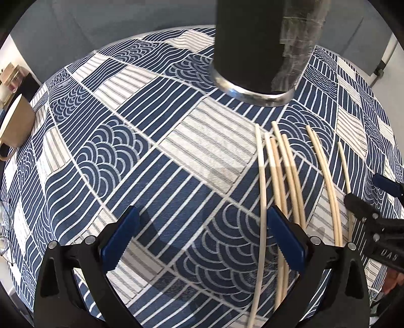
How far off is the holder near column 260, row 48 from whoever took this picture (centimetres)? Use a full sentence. The holder near column 260, row 48 appears at a camera distance of 9.3 centimetres.
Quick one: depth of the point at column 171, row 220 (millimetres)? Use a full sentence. In camera coordinates, the point at column 171, row 220 has a depth of 112 millimetres.
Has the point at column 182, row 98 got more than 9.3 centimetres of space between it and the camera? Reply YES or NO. YES
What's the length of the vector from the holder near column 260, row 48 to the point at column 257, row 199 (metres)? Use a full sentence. Going straight from the holder near column 260, row 48 to the point at column 257, row 199 covers 0.125 metres.
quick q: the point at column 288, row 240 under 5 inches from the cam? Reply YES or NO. YES
